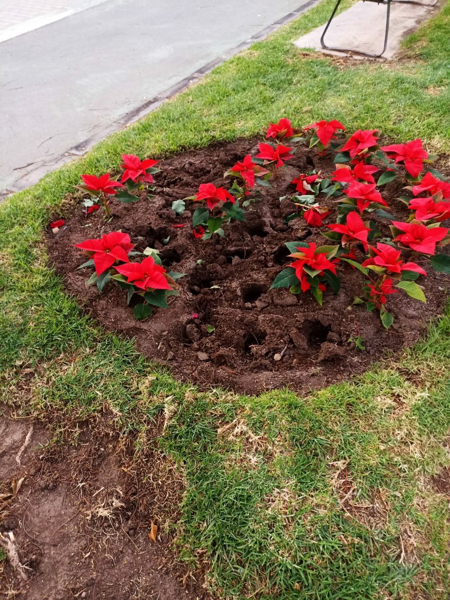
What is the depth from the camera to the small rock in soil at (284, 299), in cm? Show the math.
Opposite edges: (272, 298), (297, 298)
Actual size across the view ≈ 12.9 cm
Size in the image = 297 - 272 = 25 px
Focal length ≈ 420 px
Depth = focal length · actual size / size in the image = 420 · 12.9 / 25 = 216.7 cm
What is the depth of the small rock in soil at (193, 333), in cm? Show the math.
Opposite edges: (193, 323), (193, 341)
Actual size across the view ≈ 9.1 cm
Size in the image = 341 - 323 = 18 px
Depth = focal length · actual size / size in the image = 420 · 9.1 / 18 = 212.3 cm
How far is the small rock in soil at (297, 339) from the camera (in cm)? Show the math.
Opposite edges: (290, 331), (307, 349)
Actual size across the view ≈ 11.9 cm
Size in the image = √((307 - 290)² + (349 - 331)²) = 25 px
Depth = focal length · actual size / size in the image = 420 · 11.9 / 25 = 199.9 cm
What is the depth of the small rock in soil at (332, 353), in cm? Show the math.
Opposite edges: (318, 352), (343, 352)
Actual size across the view ≈ 11.8 cm
Size in the image = 343 - 318 = 25 px
Depth = focal length · actual size / size in the image = 420 · 11.8 / 25 = 198.2 cm
